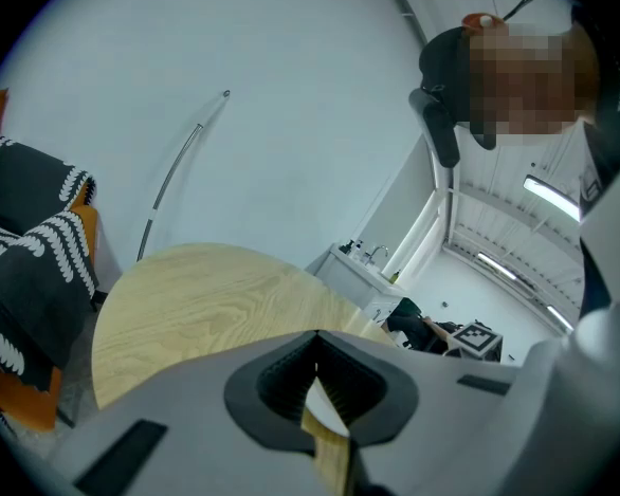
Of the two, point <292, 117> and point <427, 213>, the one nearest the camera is point <292, 117>.
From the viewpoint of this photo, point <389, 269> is 237.5 cm away.
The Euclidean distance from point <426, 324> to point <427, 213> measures 177.3 cm.
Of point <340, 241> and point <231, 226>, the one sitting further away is point <340, 241>.
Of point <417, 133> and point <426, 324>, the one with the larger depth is point <426, 324>.
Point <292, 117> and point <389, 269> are 241.6 cm apart.
